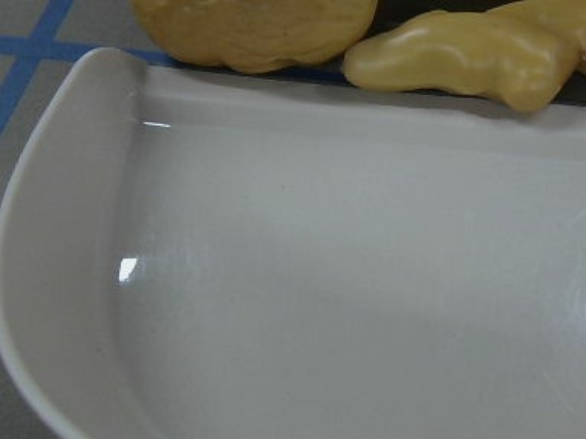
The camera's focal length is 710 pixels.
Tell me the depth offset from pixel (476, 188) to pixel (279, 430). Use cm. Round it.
-3
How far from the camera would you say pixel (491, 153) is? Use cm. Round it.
25
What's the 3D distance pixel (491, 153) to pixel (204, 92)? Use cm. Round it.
11
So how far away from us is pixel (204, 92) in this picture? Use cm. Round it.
27
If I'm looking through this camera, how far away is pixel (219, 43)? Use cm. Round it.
25
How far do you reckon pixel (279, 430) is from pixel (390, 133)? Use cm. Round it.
11
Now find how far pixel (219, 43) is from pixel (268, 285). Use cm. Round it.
9
